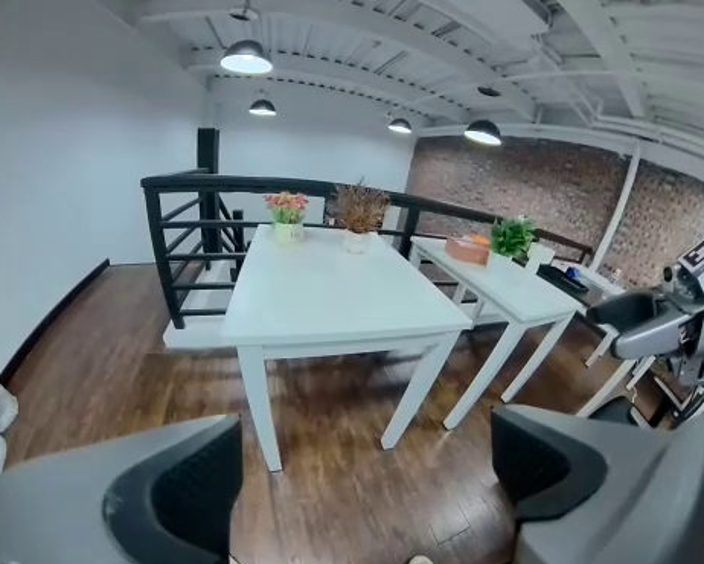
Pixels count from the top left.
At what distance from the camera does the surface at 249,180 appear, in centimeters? 114.6
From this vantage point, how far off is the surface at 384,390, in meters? 1.299
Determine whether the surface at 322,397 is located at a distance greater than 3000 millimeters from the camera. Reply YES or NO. NO
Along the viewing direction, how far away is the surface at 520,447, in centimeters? 6.3
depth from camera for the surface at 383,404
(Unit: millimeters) 1208
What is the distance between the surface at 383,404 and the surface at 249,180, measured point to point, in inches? 57.2
